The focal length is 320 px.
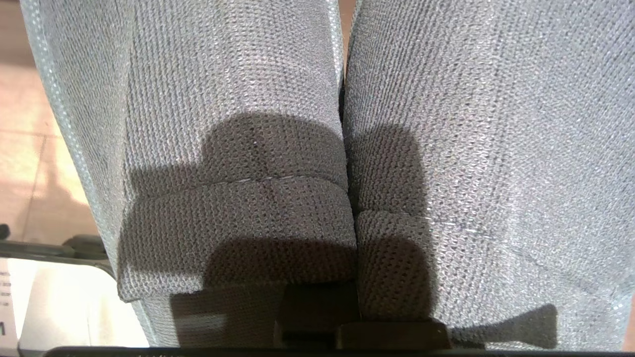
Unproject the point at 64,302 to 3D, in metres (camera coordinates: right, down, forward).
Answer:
(-0.265, 0.128, 0.327)

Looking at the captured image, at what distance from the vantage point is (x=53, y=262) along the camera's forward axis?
329 millimetres

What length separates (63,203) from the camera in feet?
1.878

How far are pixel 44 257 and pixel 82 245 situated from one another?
143 millimetres

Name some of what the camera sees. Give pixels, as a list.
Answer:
- slippers [277,148]

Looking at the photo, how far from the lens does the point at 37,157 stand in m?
0.580

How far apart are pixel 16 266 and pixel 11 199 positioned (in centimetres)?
34.4

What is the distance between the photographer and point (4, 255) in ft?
1.076

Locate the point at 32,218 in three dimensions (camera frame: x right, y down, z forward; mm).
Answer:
(-513, 70, 565)

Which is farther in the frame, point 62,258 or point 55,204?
point 55,204

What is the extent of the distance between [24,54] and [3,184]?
24.9 centimetres

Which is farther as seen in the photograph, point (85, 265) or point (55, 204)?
point (55, 204)

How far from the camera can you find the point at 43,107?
593mm

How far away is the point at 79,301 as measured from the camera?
328 millimetres

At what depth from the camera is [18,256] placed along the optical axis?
1.081 feet

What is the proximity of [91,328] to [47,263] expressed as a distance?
0.081 metres

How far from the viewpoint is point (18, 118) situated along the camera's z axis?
587 mm
